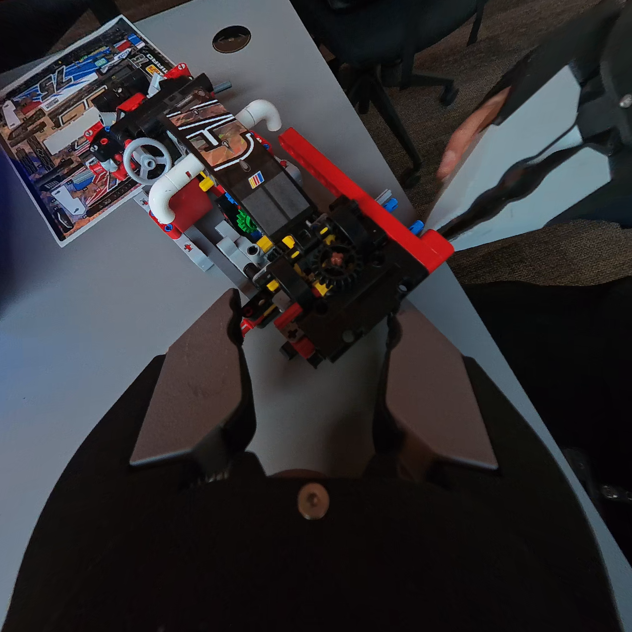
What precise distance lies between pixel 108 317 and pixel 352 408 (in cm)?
16.4

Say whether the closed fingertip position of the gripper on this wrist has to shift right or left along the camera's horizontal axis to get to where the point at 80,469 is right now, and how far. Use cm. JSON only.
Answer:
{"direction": "left", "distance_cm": 5.1}

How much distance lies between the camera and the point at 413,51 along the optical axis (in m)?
0.594

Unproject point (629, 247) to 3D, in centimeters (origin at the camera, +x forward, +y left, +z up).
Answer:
(84.8, -100.3, 21.8)

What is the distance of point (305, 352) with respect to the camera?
11.6 cm

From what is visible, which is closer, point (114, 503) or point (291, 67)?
point (114, 503)

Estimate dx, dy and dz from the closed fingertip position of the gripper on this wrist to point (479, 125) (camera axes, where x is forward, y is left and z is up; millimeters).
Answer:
(5, -97, 98)

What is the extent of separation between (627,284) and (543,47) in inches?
12.07

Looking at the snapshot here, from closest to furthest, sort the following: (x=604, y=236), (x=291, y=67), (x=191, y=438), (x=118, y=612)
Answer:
(x=118, y=612), (x=191, y=438), (x=291, y=67), (x=604, y=236)

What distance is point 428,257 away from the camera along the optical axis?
112 millimetres

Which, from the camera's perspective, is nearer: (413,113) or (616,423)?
(616,423)

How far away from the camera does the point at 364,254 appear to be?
0.114m

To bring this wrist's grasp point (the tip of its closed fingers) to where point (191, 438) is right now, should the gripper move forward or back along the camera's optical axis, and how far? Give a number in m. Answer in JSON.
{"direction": "back", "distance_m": 0.088}

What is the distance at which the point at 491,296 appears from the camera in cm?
33.4

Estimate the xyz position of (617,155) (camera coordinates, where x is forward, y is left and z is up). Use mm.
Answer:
(138, -157, 84)

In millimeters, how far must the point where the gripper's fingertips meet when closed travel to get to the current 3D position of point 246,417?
92

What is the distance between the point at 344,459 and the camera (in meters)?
0.136

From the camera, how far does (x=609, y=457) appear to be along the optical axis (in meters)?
0.242

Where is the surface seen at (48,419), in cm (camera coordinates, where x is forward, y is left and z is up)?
(15.6, 15.7, -6.1)

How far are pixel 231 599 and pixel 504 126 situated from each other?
0.195 m

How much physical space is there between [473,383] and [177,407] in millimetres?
84

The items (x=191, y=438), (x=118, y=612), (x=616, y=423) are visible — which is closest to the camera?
(x=118, y=612)

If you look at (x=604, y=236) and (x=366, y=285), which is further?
(x=604, y=236)

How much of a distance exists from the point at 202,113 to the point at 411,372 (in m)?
0.139

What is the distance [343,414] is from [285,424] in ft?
0.104

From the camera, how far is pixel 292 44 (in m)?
0.226

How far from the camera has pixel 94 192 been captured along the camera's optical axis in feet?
0.662
